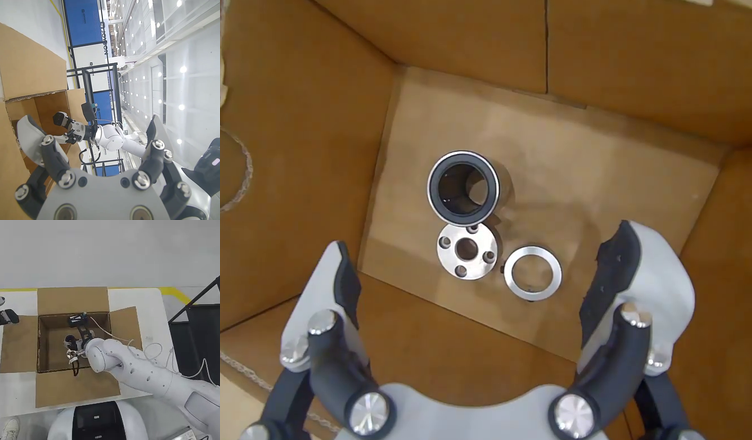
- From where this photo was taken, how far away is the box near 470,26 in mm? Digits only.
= 143
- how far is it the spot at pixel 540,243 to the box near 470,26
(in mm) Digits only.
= 170
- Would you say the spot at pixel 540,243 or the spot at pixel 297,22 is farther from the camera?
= spot at pixel 540,243
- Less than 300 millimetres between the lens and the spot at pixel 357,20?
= yes
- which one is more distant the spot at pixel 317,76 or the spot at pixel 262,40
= spot at pixel 317,76
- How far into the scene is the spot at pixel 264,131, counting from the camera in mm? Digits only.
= 156
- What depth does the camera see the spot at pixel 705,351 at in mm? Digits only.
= 151
